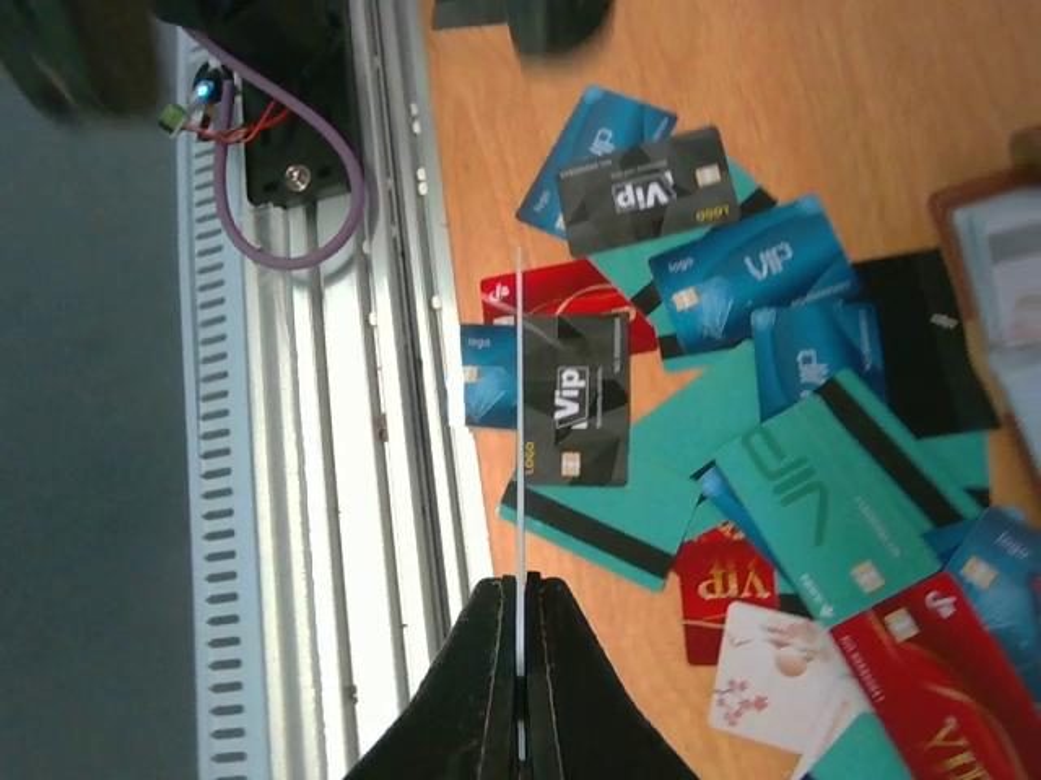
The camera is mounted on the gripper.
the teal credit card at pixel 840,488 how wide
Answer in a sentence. The width of the teal credit card at pixel 840,488 is 7.6cm.
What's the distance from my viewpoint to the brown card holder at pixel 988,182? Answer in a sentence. The camera sees the brown card holder at pixel 988,182 at a depth of 27.0cm.
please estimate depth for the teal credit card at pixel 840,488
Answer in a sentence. Relative to the camera, the teal credit card at pixel 840,488 sits at a depth of 27.2cm.
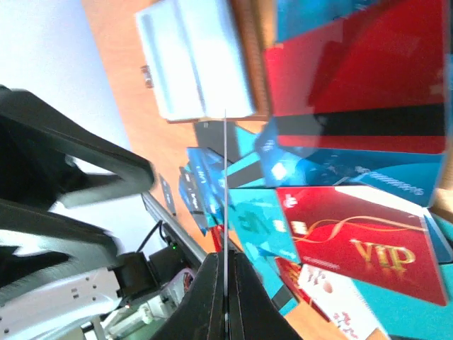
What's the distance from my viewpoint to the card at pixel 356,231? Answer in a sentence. The camera sees the card at pixel 356,231 at a depth of 13.8cm.
